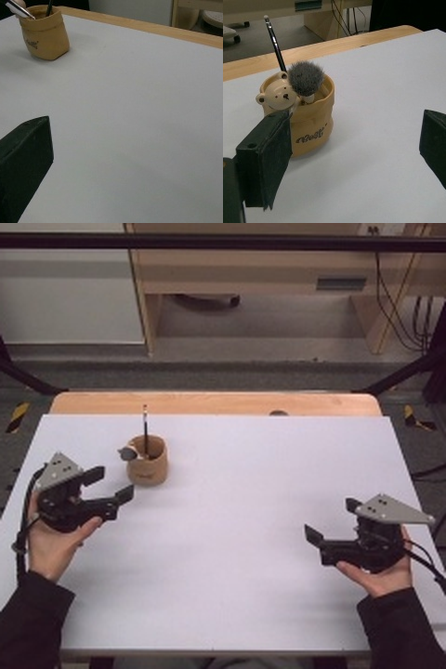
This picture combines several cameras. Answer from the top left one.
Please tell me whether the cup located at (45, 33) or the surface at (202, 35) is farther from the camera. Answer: the surface at (202, 35)
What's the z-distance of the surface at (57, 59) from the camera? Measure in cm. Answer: 38.9 centimeters
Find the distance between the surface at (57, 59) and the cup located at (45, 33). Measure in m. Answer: 0.051 meters
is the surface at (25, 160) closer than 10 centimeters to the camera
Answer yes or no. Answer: yes
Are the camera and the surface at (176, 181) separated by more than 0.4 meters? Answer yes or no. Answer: no
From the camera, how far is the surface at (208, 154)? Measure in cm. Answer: 21.3 centimeters
